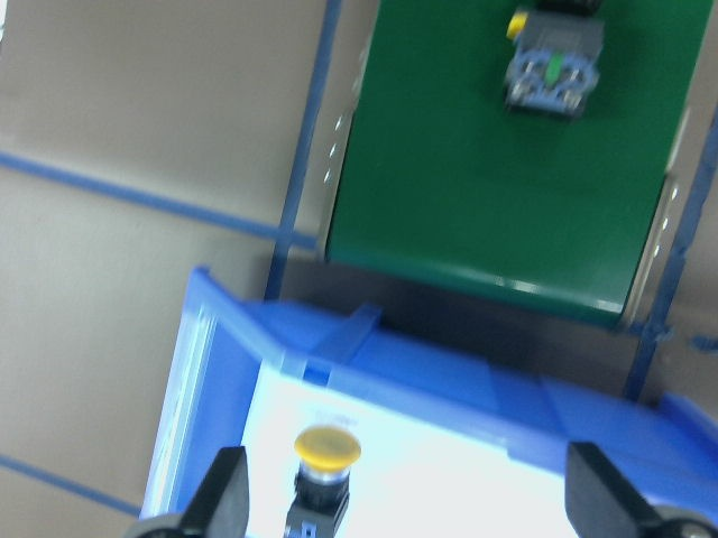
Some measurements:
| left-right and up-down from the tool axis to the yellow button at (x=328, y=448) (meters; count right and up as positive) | -0.033, -0.067 |
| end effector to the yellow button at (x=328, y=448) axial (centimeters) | 14.8 |
